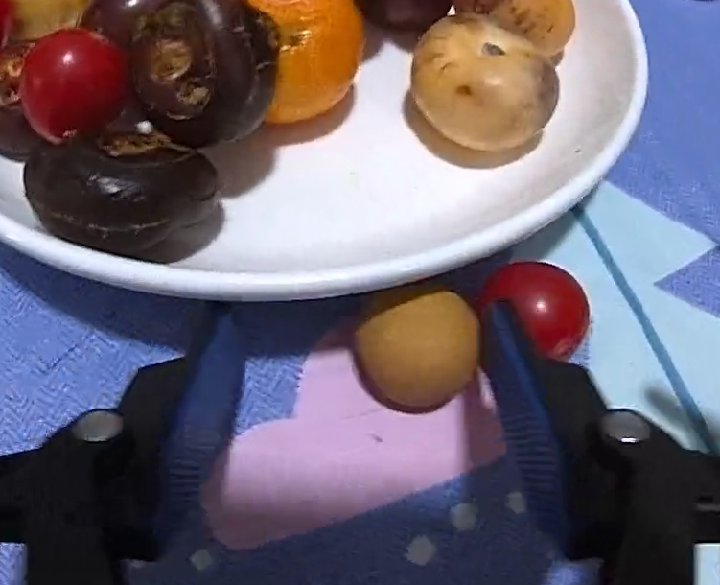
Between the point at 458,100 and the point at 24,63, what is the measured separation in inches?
4.53

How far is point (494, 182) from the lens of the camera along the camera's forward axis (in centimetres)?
16.1

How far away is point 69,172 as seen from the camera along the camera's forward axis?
0.113 metres

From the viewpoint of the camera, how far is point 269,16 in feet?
0.414

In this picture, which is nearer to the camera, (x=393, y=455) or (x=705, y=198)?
(x=393, y=455)

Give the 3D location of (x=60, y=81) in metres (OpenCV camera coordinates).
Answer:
(-0.073, -0.048, 0.123)

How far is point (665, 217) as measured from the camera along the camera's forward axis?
173mm

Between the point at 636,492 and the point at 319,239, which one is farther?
the point at 319,239

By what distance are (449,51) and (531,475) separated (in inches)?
4.44

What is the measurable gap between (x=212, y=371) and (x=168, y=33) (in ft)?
0.249

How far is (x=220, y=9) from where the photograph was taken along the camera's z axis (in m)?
0.117

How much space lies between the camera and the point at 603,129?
14.6 centimetres

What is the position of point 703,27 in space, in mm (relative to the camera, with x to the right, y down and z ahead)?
(175, -124, 239)

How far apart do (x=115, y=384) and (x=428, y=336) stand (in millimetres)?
75

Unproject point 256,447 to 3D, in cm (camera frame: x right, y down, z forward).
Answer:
(-2.3, 3.6, 13.1)

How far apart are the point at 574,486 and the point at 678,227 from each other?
0.421 ft

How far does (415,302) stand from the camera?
0.128 m

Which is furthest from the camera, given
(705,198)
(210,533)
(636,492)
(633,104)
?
(705,198)

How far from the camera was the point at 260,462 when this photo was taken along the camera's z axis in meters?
0.129

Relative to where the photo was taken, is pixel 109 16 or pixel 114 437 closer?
pixel 114 437

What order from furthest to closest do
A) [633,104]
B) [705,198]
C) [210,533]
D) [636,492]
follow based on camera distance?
1. [705,198]
2. [633,104]
3. [210,533]
4. [636,492]

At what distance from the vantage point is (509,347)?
0.109m

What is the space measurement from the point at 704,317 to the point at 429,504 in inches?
3.83
